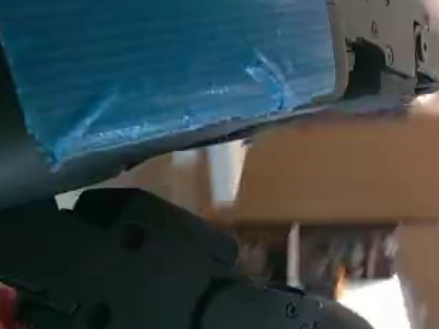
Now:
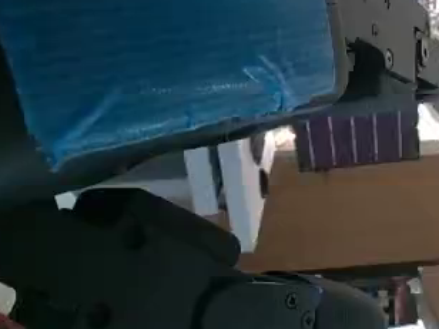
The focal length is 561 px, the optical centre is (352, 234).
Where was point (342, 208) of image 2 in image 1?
[323, 162]
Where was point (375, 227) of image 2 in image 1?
[355, 183]
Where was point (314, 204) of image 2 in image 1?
[294, 155]
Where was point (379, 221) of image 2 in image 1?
[359, 177]
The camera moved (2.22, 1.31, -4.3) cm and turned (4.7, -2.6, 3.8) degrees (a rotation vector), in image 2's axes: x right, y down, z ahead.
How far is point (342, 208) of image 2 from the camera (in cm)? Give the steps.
In image 1: (323, 162)
Lens distortion: small
Corrected for the turn = (323, 162) rotated by (-4.7, 2.6, -3.8) degrees = (345, 210)
Shift in x = 345 - 342 = 3 px, too small to triangulate
Estimated depth ~ 485.9 cm
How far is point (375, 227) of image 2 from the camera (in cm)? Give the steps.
In image 1: (355, 183)
Lens distortion: small
Corrected for the turn = (355, 183) rotated by (-4.7, 2.6, -3.8) degrees = (379, 228)
Shift in x = 379 - 375 = 4 px, too small to triangulate
Estimated depth ~ 471.3 cm
